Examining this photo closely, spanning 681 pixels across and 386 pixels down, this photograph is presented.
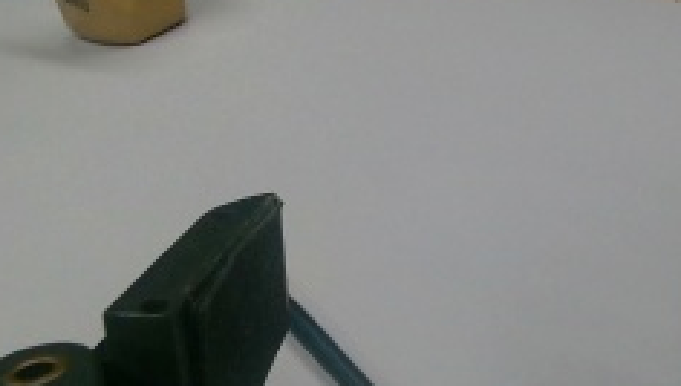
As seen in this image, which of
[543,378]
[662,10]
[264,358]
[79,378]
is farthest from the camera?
[662,10]

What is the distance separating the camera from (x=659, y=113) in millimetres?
274

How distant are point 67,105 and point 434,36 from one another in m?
0.214

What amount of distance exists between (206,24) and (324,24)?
86mm

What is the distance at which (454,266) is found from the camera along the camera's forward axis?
218 mm

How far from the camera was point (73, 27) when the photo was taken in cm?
45.9

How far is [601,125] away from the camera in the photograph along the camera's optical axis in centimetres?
27.4

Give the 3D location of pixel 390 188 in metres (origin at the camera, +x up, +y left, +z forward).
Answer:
(0.002, -0.022, 0.263)

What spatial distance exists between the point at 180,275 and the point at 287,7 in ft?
1.353

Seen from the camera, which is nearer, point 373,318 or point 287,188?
point 373,318

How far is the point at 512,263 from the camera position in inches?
8.40

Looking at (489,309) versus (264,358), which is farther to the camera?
(489,309)

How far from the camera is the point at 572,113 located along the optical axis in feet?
0.939

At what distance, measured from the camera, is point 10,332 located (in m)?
0.232

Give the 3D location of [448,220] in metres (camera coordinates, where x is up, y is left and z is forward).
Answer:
(-0.011, -0.042, 0.239)

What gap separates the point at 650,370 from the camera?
0.548 feet

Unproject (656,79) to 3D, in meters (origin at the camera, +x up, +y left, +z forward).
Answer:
(0.058, -0.161, 0.300)

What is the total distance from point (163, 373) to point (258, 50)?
1.159ft

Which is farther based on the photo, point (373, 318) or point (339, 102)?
point (339, 102)

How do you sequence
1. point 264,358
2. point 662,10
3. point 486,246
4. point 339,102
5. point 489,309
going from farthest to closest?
point 662,10, point 339,102, point 486,246, point 489,309, point 264,358

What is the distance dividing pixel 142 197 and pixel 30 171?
71 mm

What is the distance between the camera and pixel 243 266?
0.280 feet

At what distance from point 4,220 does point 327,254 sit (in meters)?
0.148
